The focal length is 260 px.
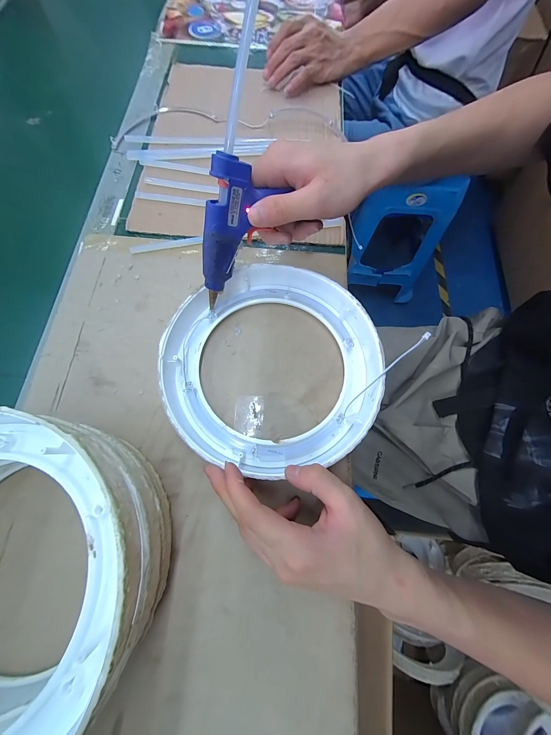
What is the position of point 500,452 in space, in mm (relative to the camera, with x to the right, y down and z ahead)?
(284, 106, 331)

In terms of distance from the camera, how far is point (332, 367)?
0.290 metres

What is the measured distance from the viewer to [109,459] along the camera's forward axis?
0.615 ft

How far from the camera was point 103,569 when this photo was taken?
164mm

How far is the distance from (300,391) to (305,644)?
21.4cm

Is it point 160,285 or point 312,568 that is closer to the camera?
point 312,568

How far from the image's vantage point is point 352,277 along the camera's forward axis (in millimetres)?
1049

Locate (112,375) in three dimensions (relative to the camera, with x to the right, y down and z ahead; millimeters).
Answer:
(-172, 9, 278)

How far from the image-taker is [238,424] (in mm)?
266

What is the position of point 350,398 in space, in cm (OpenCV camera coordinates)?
(7.7, 3.2, 27.0)

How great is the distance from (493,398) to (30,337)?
1.075 m

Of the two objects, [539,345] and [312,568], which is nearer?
[312,568]

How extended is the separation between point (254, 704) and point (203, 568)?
104 millimetres

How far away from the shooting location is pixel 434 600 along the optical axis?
0.638 ft

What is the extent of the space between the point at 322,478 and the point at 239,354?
154 mm

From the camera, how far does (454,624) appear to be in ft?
0.646

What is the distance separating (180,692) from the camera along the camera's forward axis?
8.03 inches

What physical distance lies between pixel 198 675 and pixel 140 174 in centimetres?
55.2

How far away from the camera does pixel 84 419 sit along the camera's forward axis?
26.1 cm

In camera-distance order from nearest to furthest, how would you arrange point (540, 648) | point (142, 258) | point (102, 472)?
1. point (102, 472)
2. point (540, 648)
3. point (142, 258)

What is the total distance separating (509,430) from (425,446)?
100mm

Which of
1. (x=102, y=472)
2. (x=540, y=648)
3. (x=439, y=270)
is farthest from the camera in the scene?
(x=439, y=270)

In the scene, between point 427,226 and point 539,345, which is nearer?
point 539,345
